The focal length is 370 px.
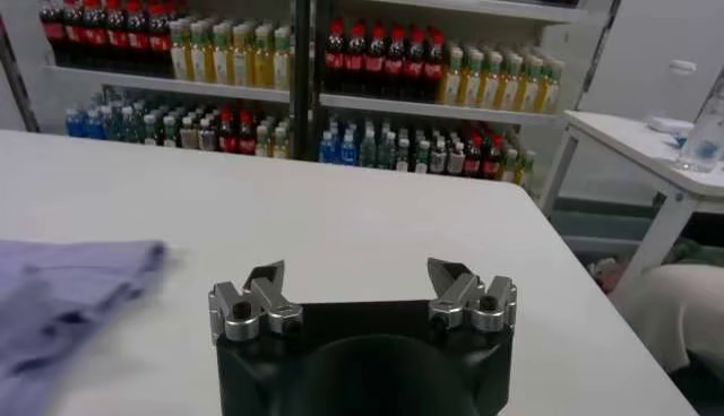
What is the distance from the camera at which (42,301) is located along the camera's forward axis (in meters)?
0.329

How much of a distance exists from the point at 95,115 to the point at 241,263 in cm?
136.6

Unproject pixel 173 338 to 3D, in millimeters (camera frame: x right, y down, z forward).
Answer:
(-163, 110, 312)

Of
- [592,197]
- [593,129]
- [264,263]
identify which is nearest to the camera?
[264,263]

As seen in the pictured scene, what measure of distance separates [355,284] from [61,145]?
55.6 cm

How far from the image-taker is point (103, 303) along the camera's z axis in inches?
13.18

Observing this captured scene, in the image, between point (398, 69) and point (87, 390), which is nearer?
point (87, 390)

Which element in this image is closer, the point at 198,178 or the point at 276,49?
the point at 198,178

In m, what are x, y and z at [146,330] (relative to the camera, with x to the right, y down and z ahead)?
(-0.188, 0.104, 0.316)

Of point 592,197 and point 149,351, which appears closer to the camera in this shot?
point 149,351

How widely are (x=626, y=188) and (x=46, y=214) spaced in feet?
8.782

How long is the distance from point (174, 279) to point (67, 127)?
1.405 m

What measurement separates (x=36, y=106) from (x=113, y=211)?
1324 mm

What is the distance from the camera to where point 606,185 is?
224.0 centimetres

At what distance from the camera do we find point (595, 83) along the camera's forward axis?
1.831 metres

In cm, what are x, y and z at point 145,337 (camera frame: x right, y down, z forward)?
(-18.5, 10.8, 30.9)

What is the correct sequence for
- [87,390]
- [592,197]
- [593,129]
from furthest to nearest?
[592,197]
[593,129]
[87,390]

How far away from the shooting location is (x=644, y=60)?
1768 mm

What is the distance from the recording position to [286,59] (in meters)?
1.319

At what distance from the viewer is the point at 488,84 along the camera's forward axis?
4.452ft

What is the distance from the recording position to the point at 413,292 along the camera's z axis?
0.392 metres

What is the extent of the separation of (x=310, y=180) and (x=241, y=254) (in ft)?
0.669

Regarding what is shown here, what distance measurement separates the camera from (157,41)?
1.271 metres
